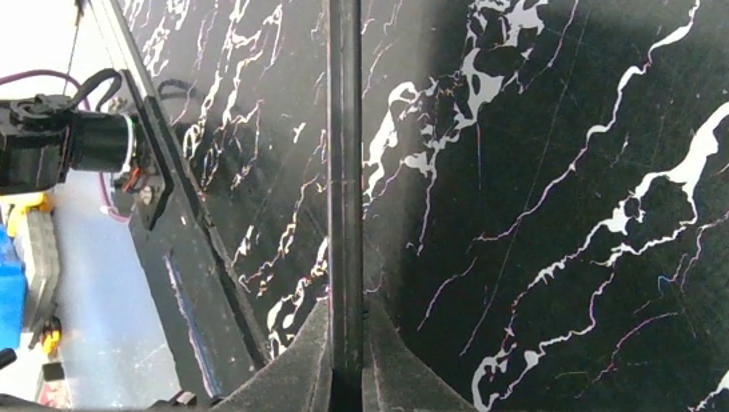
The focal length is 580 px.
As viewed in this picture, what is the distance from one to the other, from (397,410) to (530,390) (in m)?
0.189

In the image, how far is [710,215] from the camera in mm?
196

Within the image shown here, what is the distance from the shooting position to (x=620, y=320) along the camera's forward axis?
0.217 metres

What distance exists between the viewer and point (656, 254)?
20.8cm

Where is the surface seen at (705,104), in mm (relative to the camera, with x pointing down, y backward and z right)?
(-34, -199, 116)

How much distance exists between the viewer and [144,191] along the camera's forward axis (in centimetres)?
58.5

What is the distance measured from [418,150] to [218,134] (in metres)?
0.232

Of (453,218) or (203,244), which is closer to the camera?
(453,218)

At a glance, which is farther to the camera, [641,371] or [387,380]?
[641,371]

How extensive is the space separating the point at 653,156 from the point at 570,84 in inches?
1.81

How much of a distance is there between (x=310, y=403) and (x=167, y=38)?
21.82 inches

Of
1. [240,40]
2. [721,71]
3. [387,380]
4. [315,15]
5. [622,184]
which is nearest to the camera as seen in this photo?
[387,380]

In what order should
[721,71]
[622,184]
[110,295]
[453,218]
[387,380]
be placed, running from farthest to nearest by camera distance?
[110,295], [453,218], [622,184], [721,71], [387,380]

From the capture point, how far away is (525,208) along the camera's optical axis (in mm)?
251

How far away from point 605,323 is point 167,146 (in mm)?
454

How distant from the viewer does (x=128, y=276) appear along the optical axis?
0.637 m

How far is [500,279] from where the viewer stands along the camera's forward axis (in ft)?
0.852

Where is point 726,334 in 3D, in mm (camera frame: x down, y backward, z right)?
(43, -190, 120)

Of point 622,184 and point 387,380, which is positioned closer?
point 387,380

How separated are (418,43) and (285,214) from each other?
0.153m

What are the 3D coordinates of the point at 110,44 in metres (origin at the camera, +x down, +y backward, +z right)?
(-0.196, -0.707, -0.309)

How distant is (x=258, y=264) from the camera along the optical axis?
1.385ft

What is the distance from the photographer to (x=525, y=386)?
0.812 feet
